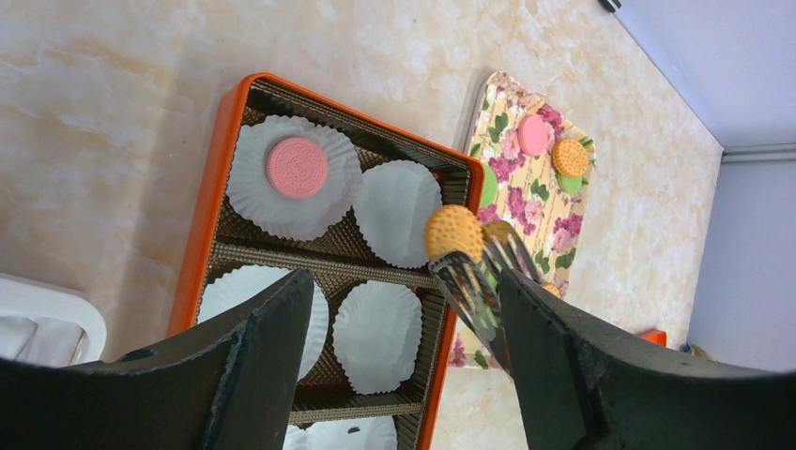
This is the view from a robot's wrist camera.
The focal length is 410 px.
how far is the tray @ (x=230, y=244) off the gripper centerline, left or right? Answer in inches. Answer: Probably 4.1 in left.
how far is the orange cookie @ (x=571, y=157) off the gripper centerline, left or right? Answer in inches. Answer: Probably 7.7 in right.
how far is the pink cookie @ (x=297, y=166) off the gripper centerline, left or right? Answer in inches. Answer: Probably 3.1 in left.
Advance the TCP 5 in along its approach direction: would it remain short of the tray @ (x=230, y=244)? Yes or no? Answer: no
